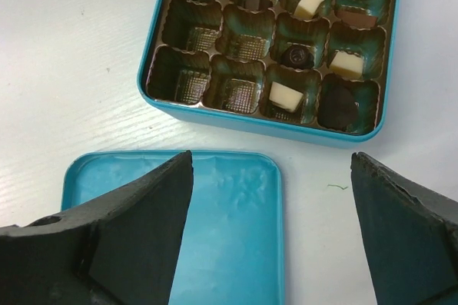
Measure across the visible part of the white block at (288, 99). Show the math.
Physical span ≈ 2.6 cm
Opposite edges: (270, 91), (300, 104)
Span in pixels = sqrt((300 - 270)^2 + (104 - 91)^2) = 33 px
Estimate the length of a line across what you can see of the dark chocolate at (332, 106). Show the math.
Physical span ≈ 3.1 cm
Opposite edges: (319, 104), (357, 111)
Span in pixels = sqrt((357 - 319)^2 + (111 - 104)^2) = 39 px
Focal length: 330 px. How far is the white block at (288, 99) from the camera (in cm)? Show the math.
Distance from the camera = focal length * physical span / span in pixels = 330 * 2.6 / 33 = 26.0 cm
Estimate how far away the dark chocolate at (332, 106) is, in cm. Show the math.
Distance from the camera = focal length * physical span / span in pixels = 330 * 3.1 / 39 = 26.2 cm
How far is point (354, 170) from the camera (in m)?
0.143
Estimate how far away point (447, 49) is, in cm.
29.8
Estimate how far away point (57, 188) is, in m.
0.289
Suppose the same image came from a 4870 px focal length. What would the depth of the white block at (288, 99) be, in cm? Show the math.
Distance from the camera = focal length * physical span / span in pixels = 4870 * 2.6 / 33 = 383.7 cm
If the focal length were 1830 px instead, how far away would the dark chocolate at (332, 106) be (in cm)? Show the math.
Distance from the camera = focal length * physical span / span in pixels = 1830 * 3.1 / 39 = 145.5 cm
